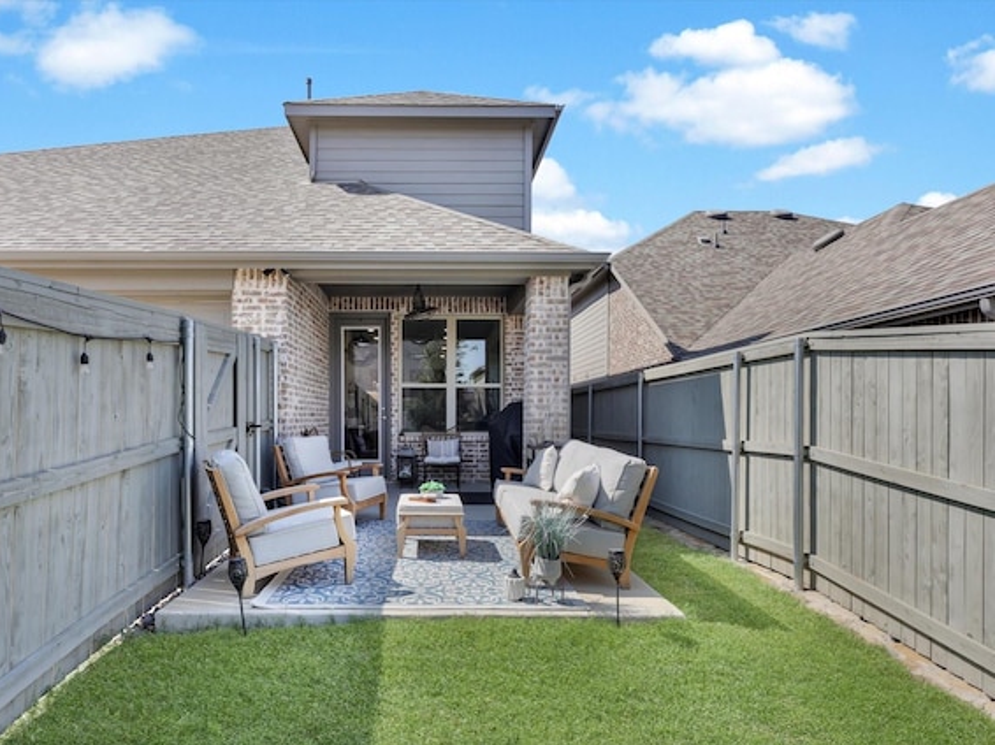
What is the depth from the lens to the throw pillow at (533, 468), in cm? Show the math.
Edge pixels: (538, 450), (533, 487)
Actual size parallel to the image plane ≈ 38.8 cm
Size in the image = √((538 − 533)² + (487 − 450)²) = 37 px
Focal length ≈ 640 px
Distance from the camera = focal length × actual size / size in the image = 640 × 38.8 / 37 = 671.1 cm
